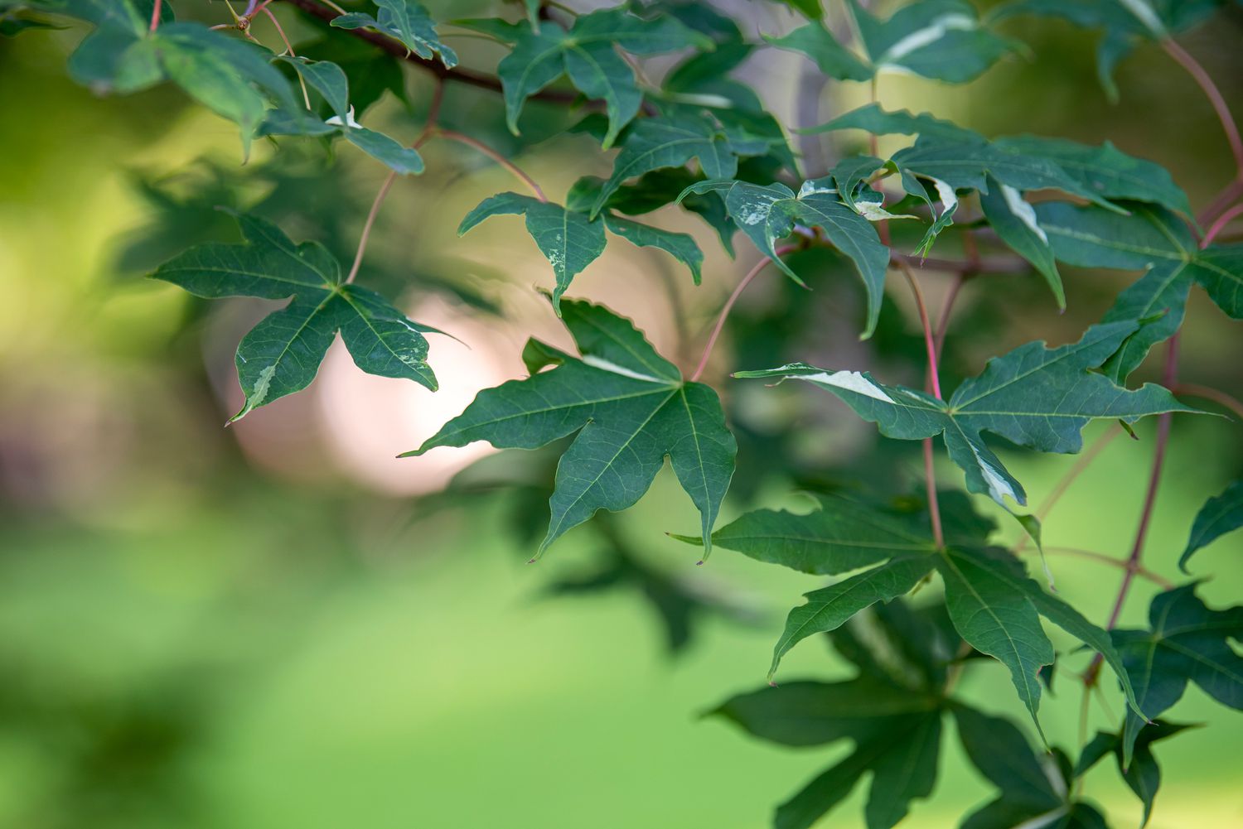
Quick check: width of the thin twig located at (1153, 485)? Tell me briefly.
Roughly 0.003 meters.
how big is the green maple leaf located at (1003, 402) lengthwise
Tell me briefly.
Approximately 0.103 meters.
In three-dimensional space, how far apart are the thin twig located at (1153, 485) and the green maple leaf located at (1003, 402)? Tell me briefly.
0.079 meters or so.
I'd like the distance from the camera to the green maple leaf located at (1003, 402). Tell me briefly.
0.307 meters, roughly.
